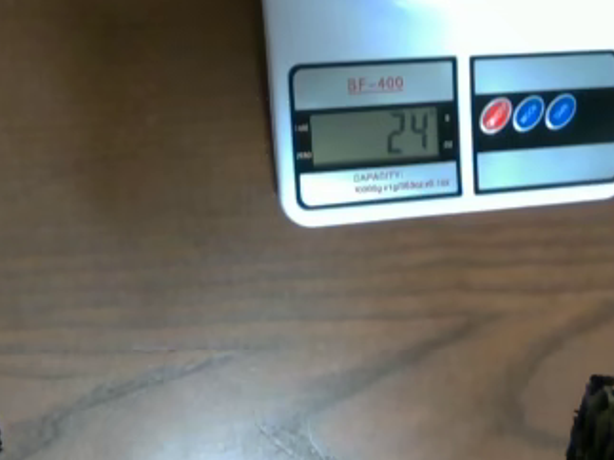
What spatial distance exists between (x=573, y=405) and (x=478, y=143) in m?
0.126

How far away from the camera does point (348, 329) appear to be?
0.260 m

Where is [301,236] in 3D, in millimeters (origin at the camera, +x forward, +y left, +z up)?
(256, 3, -3)

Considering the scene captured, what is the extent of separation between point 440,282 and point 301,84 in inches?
4.06

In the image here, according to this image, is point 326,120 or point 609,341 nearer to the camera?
point 326,120

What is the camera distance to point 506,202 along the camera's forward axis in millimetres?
257

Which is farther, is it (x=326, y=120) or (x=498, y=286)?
(x=498, y=286)

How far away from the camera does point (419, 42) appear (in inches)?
9.44

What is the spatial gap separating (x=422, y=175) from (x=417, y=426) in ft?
0.350

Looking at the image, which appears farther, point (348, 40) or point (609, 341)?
point (609, 341)

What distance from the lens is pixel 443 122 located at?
246 mm

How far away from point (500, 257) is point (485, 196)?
33 mm

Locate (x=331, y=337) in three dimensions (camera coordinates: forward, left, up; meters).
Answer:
(0.259, -0.010, -0.044)

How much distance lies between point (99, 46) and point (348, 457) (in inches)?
7.69

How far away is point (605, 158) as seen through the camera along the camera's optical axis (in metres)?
0.262

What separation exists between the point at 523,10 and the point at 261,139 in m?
0.118

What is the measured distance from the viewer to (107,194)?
0.241 metres

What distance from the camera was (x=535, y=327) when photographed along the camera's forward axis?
0.276 metres

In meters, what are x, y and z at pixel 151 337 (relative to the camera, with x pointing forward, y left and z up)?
(0.245, 0.062, -0.042)

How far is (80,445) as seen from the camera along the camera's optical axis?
241 millimetres

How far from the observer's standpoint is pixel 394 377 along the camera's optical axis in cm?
26.4
